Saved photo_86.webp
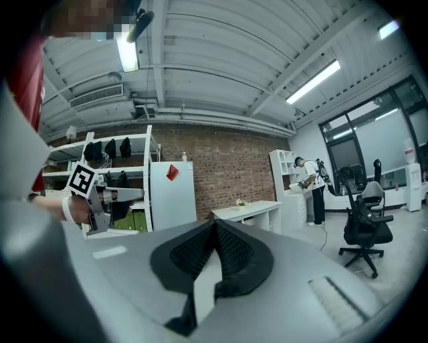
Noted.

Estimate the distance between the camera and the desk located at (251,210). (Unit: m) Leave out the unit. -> 1.45
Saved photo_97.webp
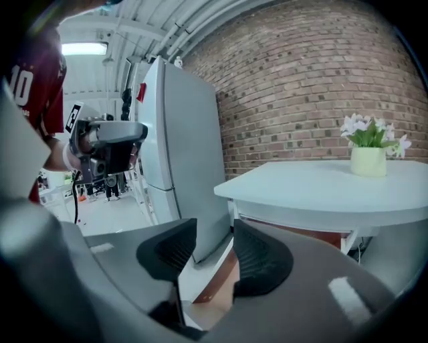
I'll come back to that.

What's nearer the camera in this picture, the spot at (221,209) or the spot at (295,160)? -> spot at (295,160)
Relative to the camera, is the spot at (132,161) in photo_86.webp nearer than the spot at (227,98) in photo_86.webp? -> Yes.
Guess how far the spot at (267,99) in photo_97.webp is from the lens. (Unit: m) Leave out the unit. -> 0.59
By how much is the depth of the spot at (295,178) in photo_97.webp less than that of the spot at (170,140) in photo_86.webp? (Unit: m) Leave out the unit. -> 1.57
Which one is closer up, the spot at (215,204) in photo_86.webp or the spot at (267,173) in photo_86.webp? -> spot at (215,204) in photo_86.webp
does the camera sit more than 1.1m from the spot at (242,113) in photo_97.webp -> No.
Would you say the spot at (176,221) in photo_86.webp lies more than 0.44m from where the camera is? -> Yes.
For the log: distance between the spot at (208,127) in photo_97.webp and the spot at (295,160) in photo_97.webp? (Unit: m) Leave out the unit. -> 0.65
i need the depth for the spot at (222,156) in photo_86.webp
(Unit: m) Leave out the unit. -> 2.08
